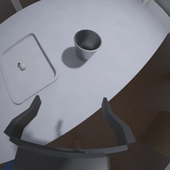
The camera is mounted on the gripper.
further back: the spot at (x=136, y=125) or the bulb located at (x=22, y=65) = The spot at (x=136, y=125).
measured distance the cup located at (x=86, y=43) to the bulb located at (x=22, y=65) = 23.4 centimeters.
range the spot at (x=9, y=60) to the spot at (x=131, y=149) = 180.7 centimeters.
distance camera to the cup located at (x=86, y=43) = 28.3 centimeters.
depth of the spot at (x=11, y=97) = 22.0 centimeters.
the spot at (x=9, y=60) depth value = 24.9 centimeters.
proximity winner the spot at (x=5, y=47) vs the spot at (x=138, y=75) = The spot at (x=5, y=47).
